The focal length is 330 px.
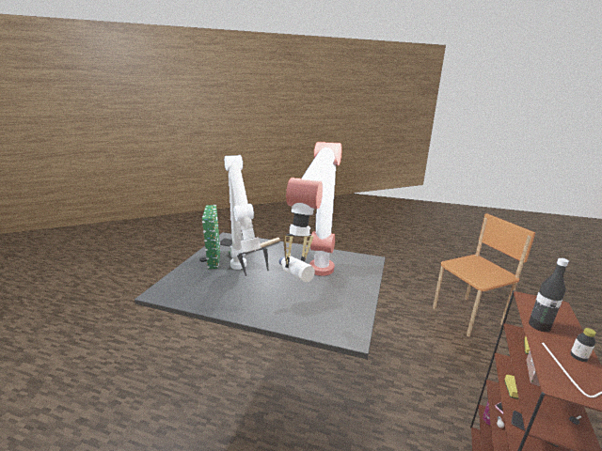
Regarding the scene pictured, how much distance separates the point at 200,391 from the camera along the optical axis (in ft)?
7.006

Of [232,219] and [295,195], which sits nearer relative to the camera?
[295,195]

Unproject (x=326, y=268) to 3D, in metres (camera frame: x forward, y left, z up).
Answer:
(1.707, -0.133, -0.221)

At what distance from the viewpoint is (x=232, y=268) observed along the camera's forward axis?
5.750 ft

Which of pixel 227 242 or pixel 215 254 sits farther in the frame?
pixel 227 242

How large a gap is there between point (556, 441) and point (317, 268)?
1.092 meters

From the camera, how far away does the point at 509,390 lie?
1476 mm

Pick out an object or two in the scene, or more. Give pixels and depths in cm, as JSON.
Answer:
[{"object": "box", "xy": [212, 237], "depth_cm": 168.2}, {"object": "bottle", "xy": [298, 269], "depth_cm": 114.9}]

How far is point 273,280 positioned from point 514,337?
3.829 feet

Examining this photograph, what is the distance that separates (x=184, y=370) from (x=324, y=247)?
1432 millimetres

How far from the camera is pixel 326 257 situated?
1696 mm

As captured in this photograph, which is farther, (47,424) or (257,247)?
(47,424)

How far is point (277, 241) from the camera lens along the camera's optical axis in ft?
6.724

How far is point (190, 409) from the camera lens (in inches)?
79.43

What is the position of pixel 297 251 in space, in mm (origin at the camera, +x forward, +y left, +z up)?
(1953, 19, -153)

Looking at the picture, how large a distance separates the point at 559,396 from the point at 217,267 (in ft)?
4.833

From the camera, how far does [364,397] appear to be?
210.5 centimetres

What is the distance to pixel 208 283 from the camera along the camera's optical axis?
1.628 metres
